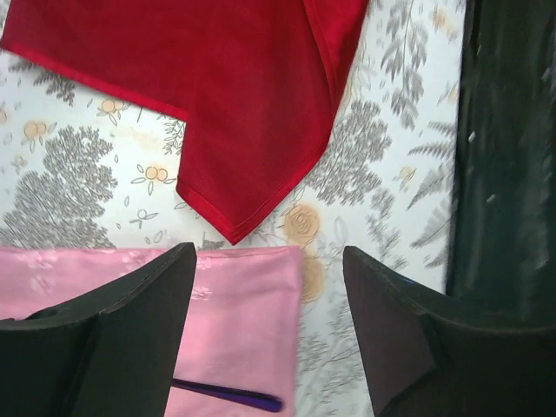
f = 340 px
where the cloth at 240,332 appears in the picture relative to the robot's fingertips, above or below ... below
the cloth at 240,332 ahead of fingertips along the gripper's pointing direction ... 8 mm
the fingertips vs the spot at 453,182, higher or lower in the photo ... lower
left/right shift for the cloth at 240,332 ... left by 21 mm
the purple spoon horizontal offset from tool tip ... left by 8 mm
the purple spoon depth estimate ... 246 mm
